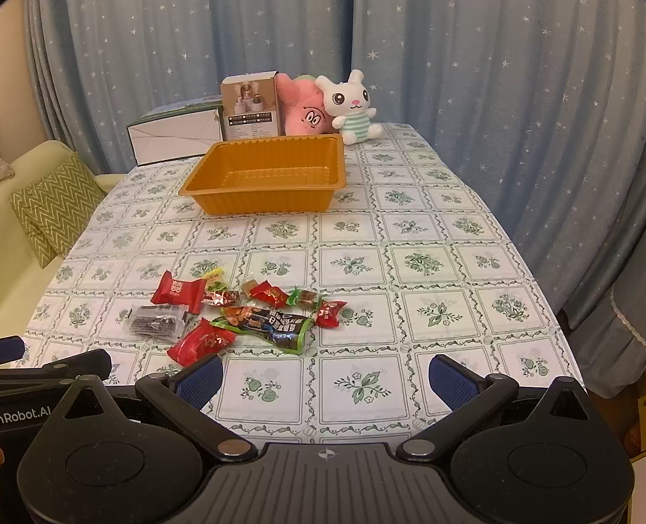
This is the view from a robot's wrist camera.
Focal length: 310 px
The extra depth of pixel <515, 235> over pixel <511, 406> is 105 centimeters.
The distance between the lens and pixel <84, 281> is 41 centimeters.
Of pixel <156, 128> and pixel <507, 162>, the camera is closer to pixel <156, 128>.
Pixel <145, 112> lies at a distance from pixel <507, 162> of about 137 centimeters.
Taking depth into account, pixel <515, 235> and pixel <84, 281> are 138 centimeters apart.
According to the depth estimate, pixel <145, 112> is 104 centimeters from the camera.
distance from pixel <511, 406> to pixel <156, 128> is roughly 86 centimeters
